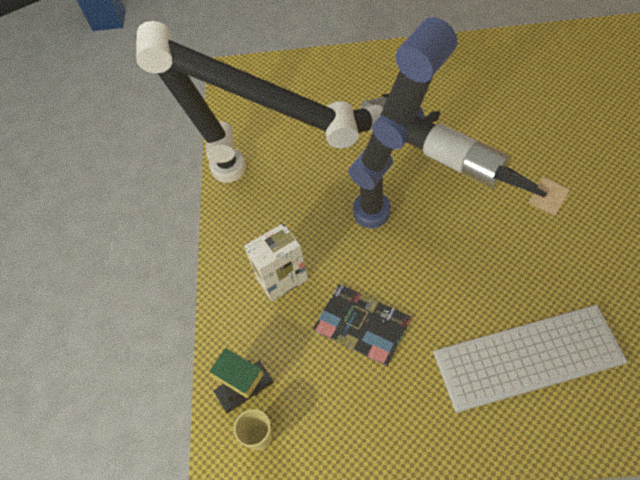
Input: What depth would a depth sensor at the camera report for the sponge at [236, 372]?
1) 0.28m
2) 0.59m
3) 1.23m
4) 0.13m
Output: 3
Input: What depth would a depth sensor at the camera report for the box at [277, 262]?
1) 0.90m
2) 0.63m
3) 0.45m
4) 1.28m
Output: 4
Input: What depth would a depth sensor at the camera report for the keyboard at [528, 358]?
1) 2.36m
2) 1.27m
3) 4.39m
Output: 2
Input: What depth would a depth sensor at the camera report for the book at [362, 324]?
1) 1.35m
2) 2.64m
3) 0.69m
4) 5.17m
Output: 1
Input: What depth would a depth sensor at the camera report for the point at [56, 274]?
1) 1.14m
2) 2.28m
Output: 2
Input: What depth would a depth sensor at the camera report for the point at [379, 181]?
1) 0.81m
2) 1.35m
3) 0.49m
4) 2.24m
Output: 2
Input: Measured from the camera, is the point at [490, 340] farther than the point at [589, 1]?
1) Yes
2) No
Output: 2
Input: How far would I have to move to get from the book at [362, 324] to the box at [277, 262] in a straight line?
1) 0.23m
2) 0.47m
3) 0.06m
4) 0.12m
Output: 1
